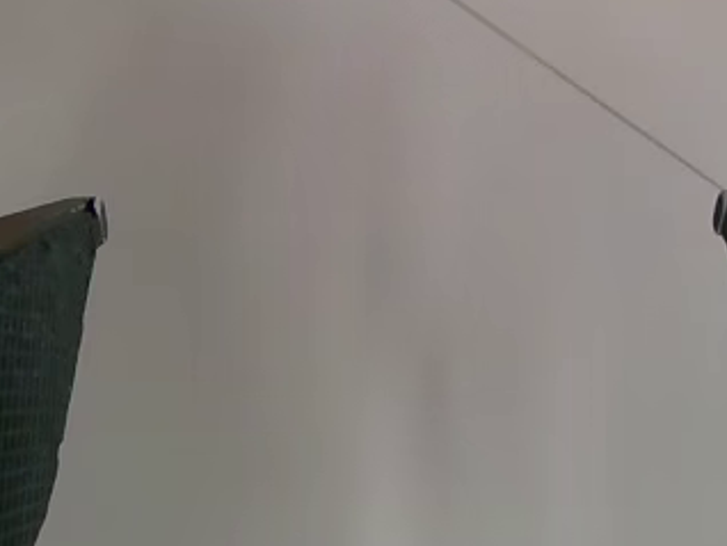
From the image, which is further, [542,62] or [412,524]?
[542,62]

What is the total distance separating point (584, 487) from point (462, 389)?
0.112 ft

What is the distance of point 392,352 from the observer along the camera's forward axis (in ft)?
0.716

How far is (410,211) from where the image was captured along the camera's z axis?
25.4 cm

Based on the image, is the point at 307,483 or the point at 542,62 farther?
the point at 542,62

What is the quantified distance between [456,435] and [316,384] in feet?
0.108

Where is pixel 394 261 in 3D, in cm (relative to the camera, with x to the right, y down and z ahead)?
(0.8, -0.3, 23.9)

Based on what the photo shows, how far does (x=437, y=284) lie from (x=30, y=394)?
0.532ft

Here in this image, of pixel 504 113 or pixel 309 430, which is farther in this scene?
pixel 504 113

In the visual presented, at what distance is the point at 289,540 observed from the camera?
7.14 inches

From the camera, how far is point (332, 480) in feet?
0.632

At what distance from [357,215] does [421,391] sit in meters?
0.058

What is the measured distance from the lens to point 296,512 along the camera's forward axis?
186 mm

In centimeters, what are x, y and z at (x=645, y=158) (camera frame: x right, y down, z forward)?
(9.5, -3.8, 29.9)

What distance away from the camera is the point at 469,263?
24.3cm

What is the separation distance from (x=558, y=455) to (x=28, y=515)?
146 mm

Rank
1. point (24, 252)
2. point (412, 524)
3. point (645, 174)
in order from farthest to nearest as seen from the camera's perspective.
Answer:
point (645, 174), point (412, 524), point (24, 252)

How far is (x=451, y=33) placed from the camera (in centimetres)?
33.5

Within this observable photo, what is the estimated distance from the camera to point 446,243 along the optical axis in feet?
0.812

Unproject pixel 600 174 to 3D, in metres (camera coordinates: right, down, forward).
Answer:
(0.076, -0.032, 0.286)

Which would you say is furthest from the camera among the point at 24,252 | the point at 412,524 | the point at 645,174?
the point at 645,174

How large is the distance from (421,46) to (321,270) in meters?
0.127

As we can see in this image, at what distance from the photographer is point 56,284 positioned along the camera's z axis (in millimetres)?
88
